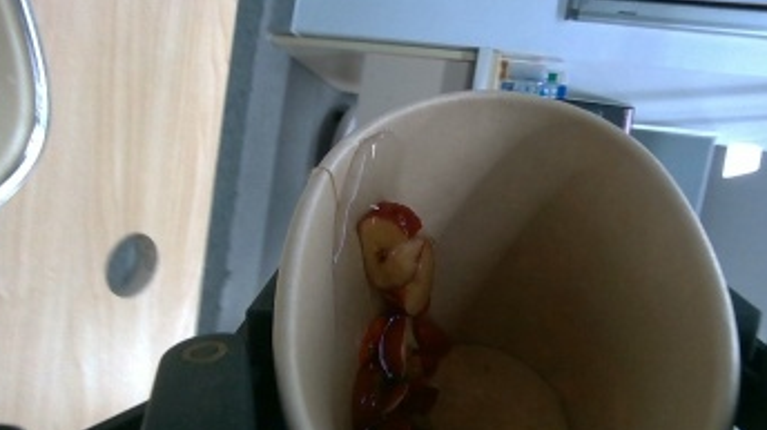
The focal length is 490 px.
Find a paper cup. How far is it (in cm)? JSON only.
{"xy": [583, 308], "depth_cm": 12.4}
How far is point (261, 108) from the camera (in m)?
1.555
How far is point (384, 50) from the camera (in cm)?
149.9
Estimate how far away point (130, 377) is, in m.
0.385
